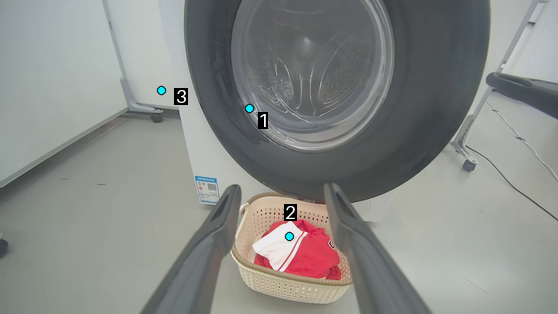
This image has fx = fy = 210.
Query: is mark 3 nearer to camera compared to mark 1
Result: no
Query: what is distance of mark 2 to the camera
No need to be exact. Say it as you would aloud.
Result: fifty-one centimetres
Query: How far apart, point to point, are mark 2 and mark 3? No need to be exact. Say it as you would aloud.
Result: ninety-six centimetres
